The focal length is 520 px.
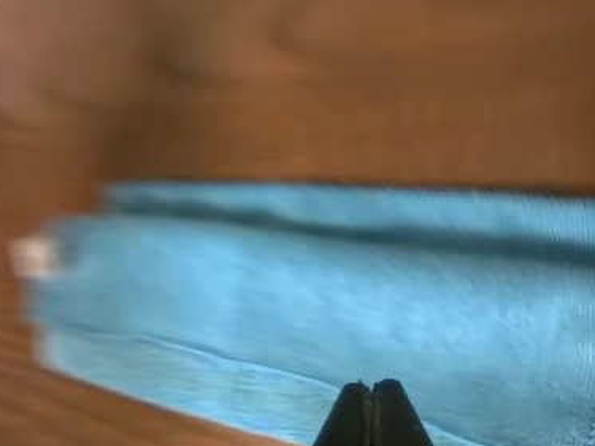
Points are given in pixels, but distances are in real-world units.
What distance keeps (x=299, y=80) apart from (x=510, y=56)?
112 millimetres

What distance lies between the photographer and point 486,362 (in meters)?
0.207

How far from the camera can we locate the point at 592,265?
191 mm

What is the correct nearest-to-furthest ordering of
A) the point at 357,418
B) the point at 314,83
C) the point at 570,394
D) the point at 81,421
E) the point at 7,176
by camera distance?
1. the point at 357,418
2. the point at 570,394
3. the point at 314,83
4. the point at 81,421
5. the point at 7,176

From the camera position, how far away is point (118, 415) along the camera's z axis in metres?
0.312

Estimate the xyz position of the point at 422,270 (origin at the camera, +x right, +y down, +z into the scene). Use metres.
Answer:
(0.057, 0.022, 0.229)

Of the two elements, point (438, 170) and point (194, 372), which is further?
point (194, 372)

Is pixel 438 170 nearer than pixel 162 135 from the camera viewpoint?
Yes

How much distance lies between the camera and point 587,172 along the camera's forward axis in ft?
0.656

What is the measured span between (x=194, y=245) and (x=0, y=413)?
7.52 inches

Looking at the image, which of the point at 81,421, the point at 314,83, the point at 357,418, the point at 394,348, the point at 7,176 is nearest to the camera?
the point at 357,418

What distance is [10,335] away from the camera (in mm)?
376

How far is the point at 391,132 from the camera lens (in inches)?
9.86

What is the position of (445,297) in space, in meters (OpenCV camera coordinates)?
(0.066, 0.033, 0.221)

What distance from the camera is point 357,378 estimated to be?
0.237 metres

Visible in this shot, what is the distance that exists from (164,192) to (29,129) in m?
0.149

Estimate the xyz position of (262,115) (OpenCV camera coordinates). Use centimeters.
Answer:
(-1.8, -6.0, 29.4)

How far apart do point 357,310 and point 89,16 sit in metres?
0.297

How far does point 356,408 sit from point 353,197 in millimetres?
182

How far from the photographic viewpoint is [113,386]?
1.043ft

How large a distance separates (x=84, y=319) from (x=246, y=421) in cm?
13.5

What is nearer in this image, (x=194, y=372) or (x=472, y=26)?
(x=472, y=26)

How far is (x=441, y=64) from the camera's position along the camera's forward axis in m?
0.243
